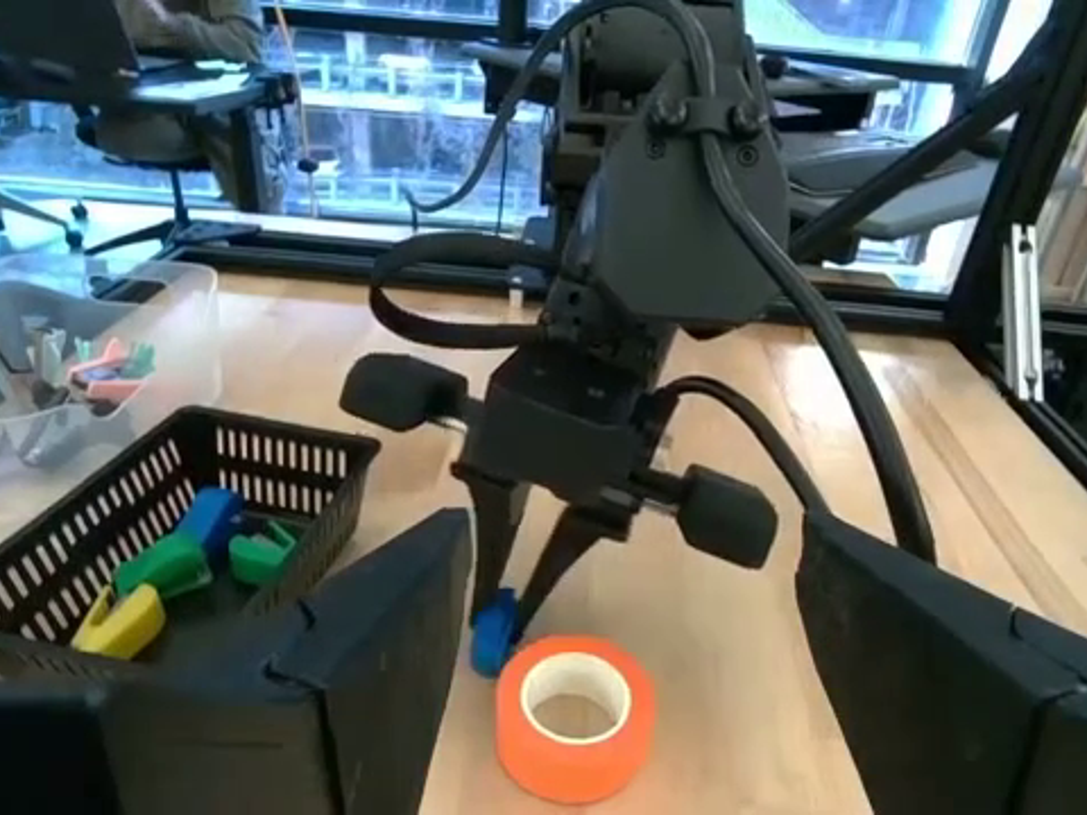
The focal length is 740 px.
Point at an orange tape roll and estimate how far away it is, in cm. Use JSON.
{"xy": [571, 770], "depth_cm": 26.9}
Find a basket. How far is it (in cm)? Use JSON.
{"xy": [14, 607], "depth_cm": 28.8}
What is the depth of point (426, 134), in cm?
321.7
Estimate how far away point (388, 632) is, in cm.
7.2
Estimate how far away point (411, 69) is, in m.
3.090
